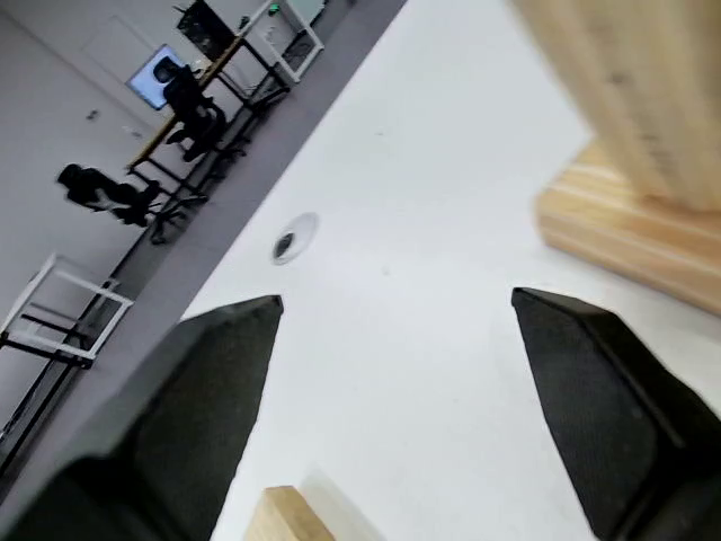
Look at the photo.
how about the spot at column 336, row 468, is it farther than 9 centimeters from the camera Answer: yes
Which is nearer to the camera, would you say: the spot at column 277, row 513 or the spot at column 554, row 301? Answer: the spot at column 554, row 301
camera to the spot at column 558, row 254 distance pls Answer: 18.3 centimeters
